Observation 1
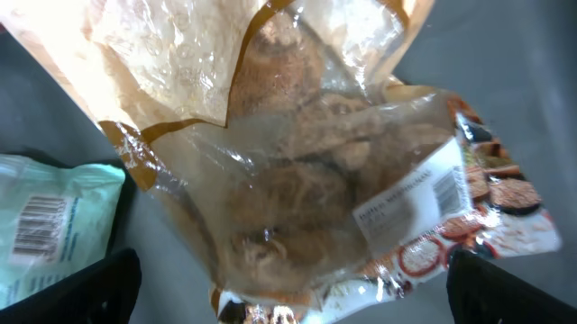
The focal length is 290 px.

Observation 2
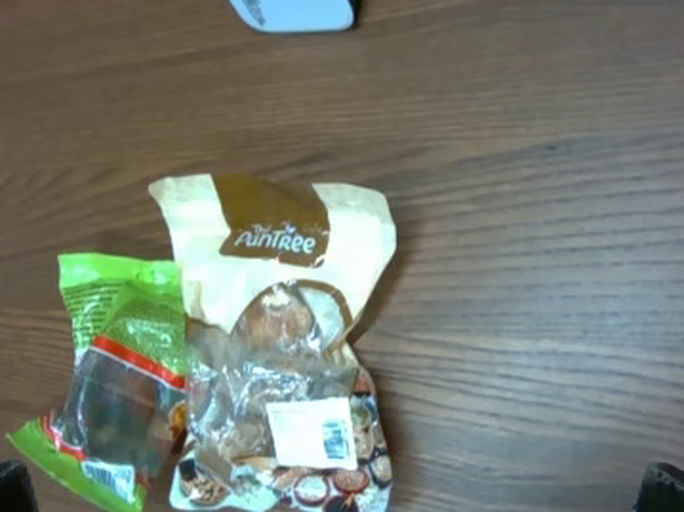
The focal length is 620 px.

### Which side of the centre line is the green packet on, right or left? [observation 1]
Left.

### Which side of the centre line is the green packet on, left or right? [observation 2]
Left.

